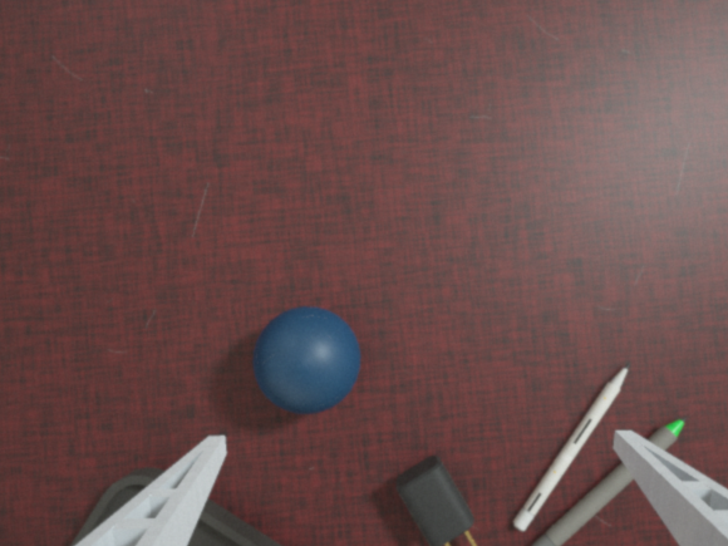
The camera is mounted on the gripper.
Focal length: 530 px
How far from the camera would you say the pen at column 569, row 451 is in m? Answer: 0.297 m
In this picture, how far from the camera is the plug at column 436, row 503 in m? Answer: 0.280 m
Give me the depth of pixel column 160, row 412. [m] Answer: 0.313 m
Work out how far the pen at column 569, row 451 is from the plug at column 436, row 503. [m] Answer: 0.083 m
